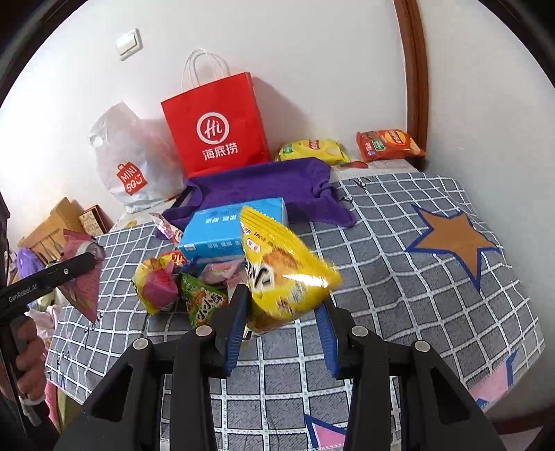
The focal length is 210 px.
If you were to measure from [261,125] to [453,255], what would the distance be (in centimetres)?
48.9

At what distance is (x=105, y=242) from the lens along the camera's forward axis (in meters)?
0.426

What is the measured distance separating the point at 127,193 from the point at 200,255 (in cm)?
42.5

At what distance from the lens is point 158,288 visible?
22.9cm

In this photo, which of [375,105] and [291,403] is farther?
[375,105]

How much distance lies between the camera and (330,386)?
16.6 cm

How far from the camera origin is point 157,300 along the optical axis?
0.760 ft

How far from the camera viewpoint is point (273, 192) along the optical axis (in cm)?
45.1

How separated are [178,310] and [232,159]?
1.287 feet

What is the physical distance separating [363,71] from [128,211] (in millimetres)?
828

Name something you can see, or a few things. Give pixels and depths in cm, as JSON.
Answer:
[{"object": "yellow chip bag", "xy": [281, 278], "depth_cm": 9.5}, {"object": "bed", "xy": [399, 278], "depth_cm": 23.3}]

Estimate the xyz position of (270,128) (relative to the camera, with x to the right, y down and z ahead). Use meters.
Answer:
(-0.033, -0.309, 0.562)

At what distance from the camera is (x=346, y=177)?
1.494ft

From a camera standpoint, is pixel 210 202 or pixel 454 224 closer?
pixel 454 224

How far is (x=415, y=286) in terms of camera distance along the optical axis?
21.9 centimetres

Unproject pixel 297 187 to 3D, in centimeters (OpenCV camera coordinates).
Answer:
(3.2, -10.2, 44.3)

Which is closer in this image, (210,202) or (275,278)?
(275,278)

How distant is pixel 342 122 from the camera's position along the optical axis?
550mm
